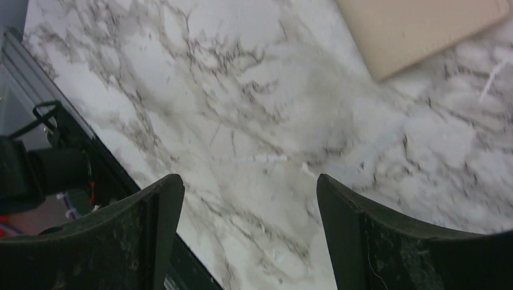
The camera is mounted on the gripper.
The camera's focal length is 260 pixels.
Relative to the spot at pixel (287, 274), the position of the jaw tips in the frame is higher.
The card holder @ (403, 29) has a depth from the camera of 16.0 cm.
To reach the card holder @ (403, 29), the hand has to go right.
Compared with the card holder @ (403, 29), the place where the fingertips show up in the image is lower.
